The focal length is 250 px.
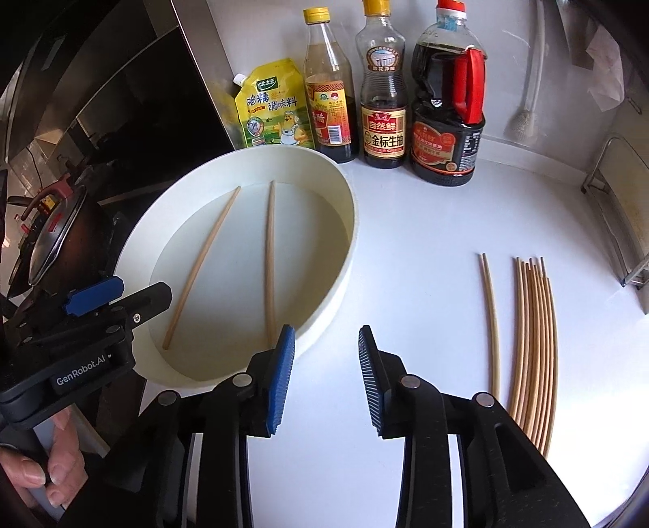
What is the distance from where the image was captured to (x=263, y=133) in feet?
1.197

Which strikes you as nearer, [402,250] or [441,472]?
[441,472]

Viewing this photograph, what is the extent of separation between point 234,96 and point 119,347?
0.425 metres

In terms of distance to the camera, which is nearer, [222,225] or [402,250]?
[402,250]

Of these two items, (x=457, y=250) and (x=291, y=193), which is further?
(x=291, y=193)

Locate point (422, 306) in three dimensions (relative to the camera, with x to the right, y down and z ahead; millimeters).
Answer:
(94, 30, 230)

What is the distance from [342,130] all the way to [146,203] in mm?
451

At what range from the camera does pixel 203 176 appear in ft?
0.978

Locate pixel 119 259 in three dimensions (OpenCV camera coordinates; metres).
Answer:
(-0.255, -0.021, 0.229)

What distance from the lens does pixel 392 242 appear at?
0.899 feet

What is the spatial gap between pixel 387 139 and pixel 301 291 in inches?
9.22

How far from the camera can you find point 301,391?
20.8cm

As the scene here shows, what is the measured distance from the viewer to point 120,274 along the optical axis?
0.741 ft

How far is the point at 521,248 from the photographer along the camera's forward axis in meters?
0.241

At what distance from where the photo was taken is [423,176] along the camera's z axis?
31.3cm

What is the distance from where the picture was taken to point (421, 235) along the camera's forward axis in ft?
0.895

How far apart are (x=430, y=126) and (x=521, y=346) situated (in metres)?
0.267

